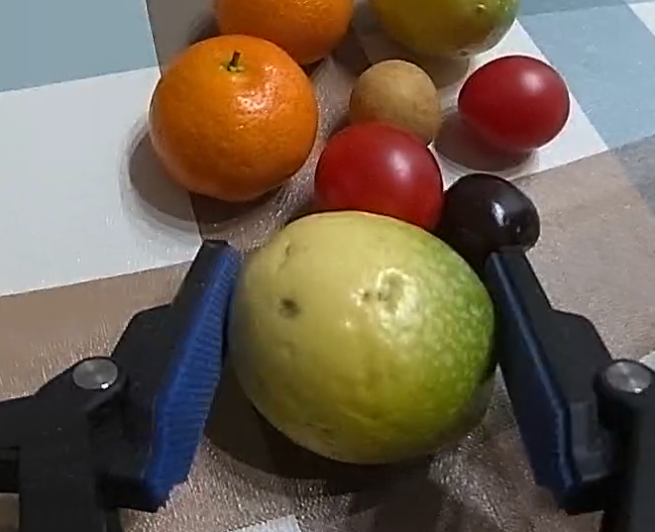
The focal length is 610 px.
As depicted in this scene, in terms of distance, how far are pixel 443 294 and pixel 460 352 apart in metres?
0.011

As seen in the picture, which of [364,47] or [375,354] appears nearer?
[375,354]

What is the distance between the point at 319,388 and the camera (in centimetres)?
10.2

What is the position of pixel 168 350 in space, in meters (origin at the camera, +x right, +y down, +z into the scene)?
(-0.024, 0.013, 0.090)

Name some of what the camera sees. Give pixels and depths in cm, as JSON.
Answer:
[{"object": "large yellow-green fruit", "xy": [365, 337], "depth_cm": 10.1}, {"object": "dark plum", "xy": [489, 218], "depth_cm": 15.7}]

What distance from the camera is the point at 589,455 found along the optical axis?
73 mm

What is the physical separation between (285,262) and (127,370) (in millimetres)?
38

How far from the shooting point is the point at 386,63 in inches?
7.20

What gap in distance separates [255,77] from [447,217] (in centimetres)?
6.4

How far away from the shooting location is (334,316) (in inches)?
4.04

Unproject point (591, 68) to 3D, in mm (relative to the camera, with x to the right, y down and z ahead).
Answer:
(115, -81, 236)

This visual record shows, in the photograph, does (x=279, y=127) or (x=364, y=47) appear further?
(x=364, y=47)

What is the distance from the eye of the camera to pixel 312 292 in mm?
106

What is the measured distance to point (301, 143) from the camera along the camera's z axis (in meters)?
0.167

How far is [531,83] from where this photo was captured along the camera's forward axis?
18.2 cm

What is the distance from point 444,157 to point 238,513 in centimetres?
13.2

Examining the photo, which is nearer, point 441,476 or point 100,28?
point 441,476

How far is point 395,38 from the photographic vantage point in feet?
0.679
